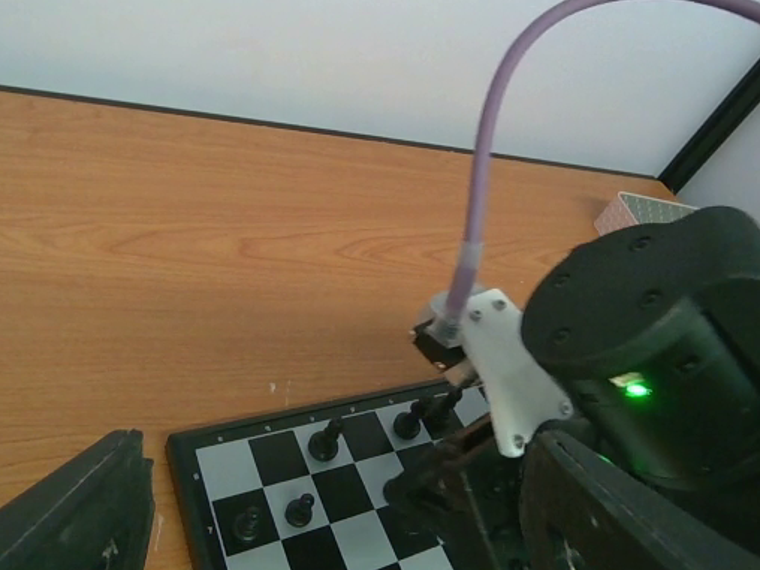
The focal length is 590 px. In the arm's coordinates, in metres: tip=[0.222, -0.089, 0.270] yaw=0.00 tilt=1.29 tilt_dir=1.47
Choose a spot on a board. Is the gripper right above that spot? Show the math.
Board: pixel (359, 560)
Going straight down, the gripper lands: below the picture
Gap right in the picture ≈ 0.093 m
Gap up in the picture ≈ 0.085 m
Picture right, in the arm's axes = (cos(yaw), sin(yaw)) = (cos(0.00), sin(0.00)) = (1.000, 0.000)
Picture up, in the arm's axes = (-sin(yaw), cos(yaw)) = (0.000, 1.000)
Move = gap right * picture right + gap up * picture up = 0.093 * (1.000, 0.000) + 0.085 * (0.000, 1.000) = (0.093, 0.085) m
New position = tip + move = (0.222, -0.089) + (0.093, 0.085) = (0.315, -0.004) m
Length of the move = sqrt(0.093^2 + 0.085^2) = 0.126 m
Lined up (within 0.02 m)? 0.126 >= 0.02, so no
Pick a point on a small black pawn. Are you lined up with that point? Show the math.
Small black pawn: pixel (247, 522)
Going straight down, the gripper lands: below the picture
Gap right in the picture ≈ 0.026 m
Gap up in the picture ≈ 0.097 m
Picture right, in the arm's axes = (cos(yaw), sin(yaw)) = (cos(0.00), sin(0.00)) = (1.000, 0.000)
Picture up, in the arm's axes = (-sin(yaw), cos(yaw)) = (0.000, 1.000)
Move = gap right * picture right + gap up * picture up = 0.026 * (1.000, 0.000) + 0.097 * (0.000, 1.000) = (0.026, 0.097) m
New position = tip + move = (0.222, -0.089) + (0.026, 0.097) = (0.248, 0.008) m
Length of the move = sqrt(0.026^2 + 0.097^2) = 0.100 m
Lined up (within 0.02 m)? 0.100 >= 0.02, so no
